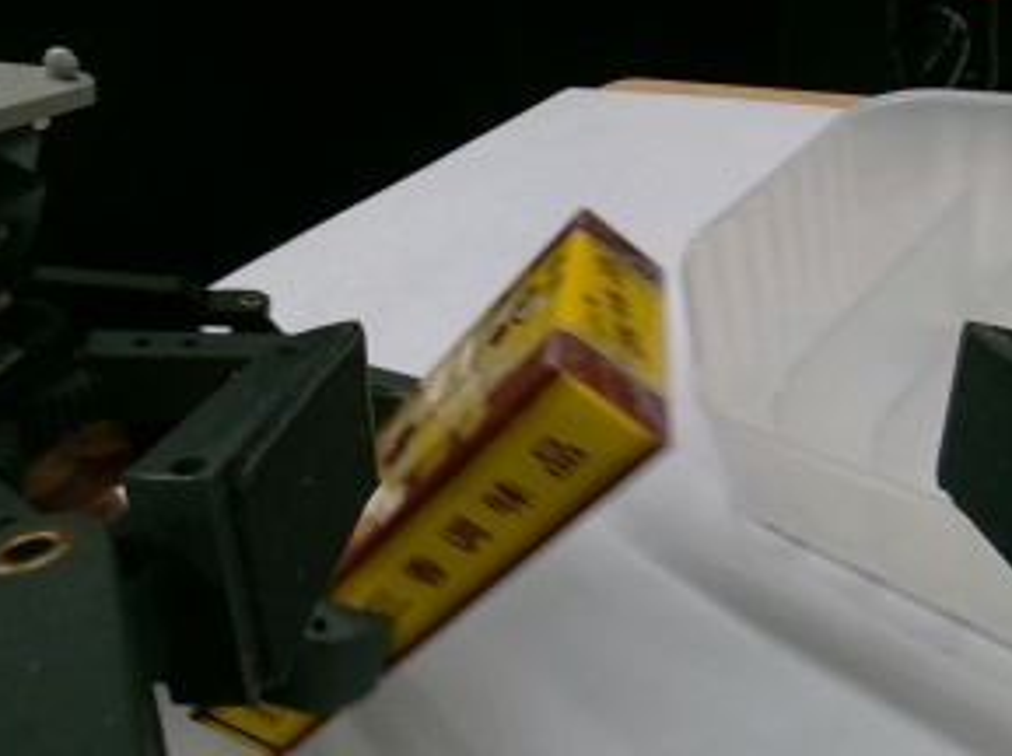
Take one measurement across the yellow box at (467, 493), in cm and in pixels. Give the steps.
Real size ≈ 7.8 cm
Edges: (361, 607), (660, 287)
Size in pixels = √((660 - 361)² + (607 - 287)²) = 438 px
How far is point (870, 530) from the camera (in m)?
0.200
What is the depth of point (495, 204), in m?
0.495
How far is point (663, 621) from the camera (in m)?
0.225
